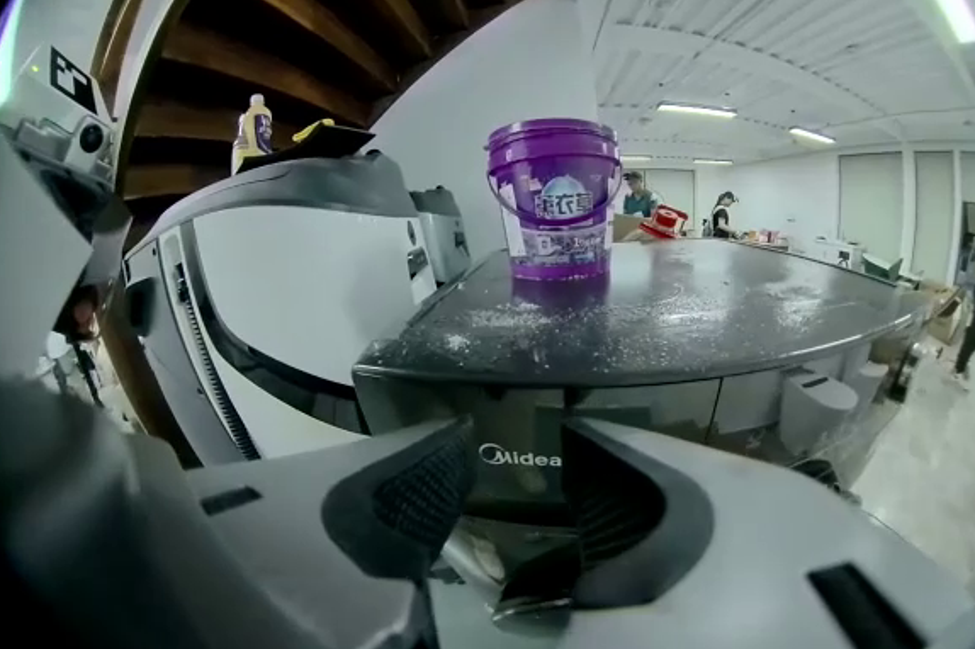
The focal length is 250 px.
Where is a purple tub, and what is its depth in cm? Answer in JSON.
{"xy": [554, 170], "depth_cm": 25.5}
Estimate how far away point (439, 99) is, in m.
1.288
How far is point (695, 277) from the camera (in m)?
0.258
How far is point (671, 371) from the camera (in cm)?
11.3
